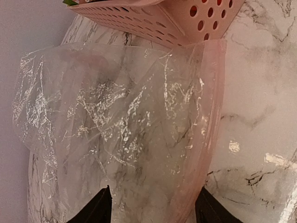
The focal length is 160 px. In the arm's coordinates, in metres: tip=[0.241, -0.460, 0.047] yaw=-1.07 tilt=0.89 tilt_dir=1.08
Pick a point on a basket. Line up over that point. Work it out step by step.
Basket: at (185, 18)
Spot straight below the gripper: (178, 186)
Error right in the image: about 0.041 m
Error up in the image: about 0.108 m
Image right, in the arm's axes = (cos(yaw), sin(yaw)) = (cos(-1.07), sin(-1.07)) = (0.480, -0.877)
Image up, in the arm's axes = (-sin(yaw), cos(yaw)) = (0.877, 0.480)
Move = error right * image right + error up * image up = 0.041 * (0.480, -0.877) + 0.108 * (0.877, 0.480) = (0.114, 0.016) m
Goal = tip + move = (0.241, -0.460) + (0.114, 0.016) = (0.355, -0.444) m
Length of the move = sqrt(0.114^2 + 0.016^2) = 0.115 m
Already lined up (within 0.02 m)? 0.115 >= 0.02, so no
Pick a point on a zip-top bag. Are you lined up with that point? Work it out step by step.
Zip-top bag: at (115, 120)
Spot straight below the gripper: (178, 186)
Error right in the image: about -0.078 m
Error up in the image: about 0.070 m
Image right, in the arm's axes = (cos(yaw), sin(yaw)) = (cos(-1.07), sin(-1.07)) = (0.480, -0.877)
Image up, in the arm's axes = (-sin(yaw), cos(yaw)) = (0.877, 0.480)
Move = error right * image right + error up * image up = -0.078 * (0.480, -0.877) + 0.070 * (0.877, 0.480) = (0.024, 0.102) m
Goal = tip + move = (0.241, -0.460) + (0.024, 0.102) = (0.265, -0.358) m
Length of the move = sqrt(0.024^2 + 0.102^2) = 0.105 m
Lined up (within 0.02 m)? 0.105 >= 0.02, so no
